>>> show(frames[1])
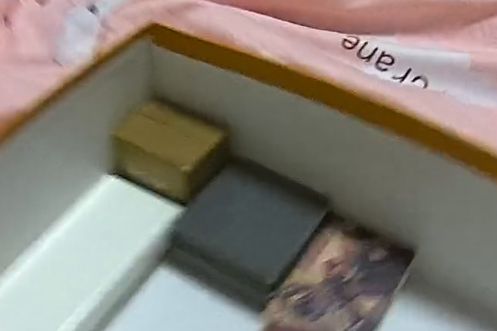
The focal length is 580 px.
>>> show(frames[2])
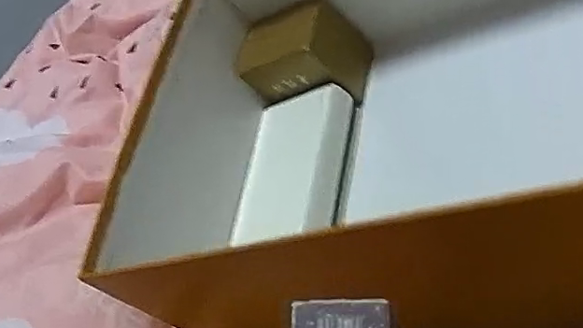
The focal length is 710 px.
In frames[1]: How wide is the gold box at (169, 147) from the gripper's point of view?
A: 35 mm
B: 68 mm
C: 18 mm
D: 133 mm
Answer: B
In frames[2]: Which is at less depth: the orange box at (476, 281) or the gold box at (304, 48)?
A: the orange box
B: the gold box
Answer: A
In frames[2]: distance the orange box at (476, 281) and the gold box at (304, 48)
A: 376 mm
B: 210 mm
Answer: B
